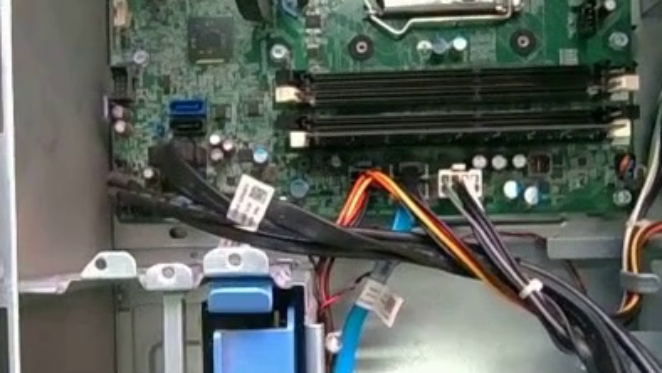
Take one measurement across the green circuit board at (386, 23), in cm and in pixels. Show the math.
True span ≈ 24.2 cm
Edge pixels: (111, 23), (630, 23)
Apparent span = 630 - 111 = 519 px
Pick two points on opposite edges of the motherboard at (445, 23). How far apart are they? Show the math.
True span ≈ 24.2 cm
Edge pixels: (111, 23), (630, 23)
Apparent span = 630 - 111 = 519 px
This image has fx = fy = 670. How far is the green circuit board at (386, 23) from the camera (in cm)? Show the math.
Distance from the camera = focal length * true span / apparent span = 670 * 24.2 / 519 = 31.2 cm
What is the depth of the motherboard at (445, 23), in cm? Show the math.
Distance from the camera = focal length * true span / apparent span = 670 * 24.2 / 519 = 31.2 cm
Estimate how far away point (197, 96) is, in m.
0.32
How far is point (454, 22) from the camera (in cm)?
30.8
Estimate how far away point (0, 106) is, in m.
0.17
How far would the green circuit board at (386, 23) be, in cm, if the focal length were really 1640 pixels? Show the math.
Distance from the camera = focal length * true span / apparent span = 1640 * 24.2 / 519 = 76.5 cm
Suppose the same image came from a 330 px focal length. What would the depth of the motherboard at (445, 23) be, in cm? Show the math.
Distance from the camera = focal length * true span / apparent span = 330 * 24.2 / 519 = 15.4 cm
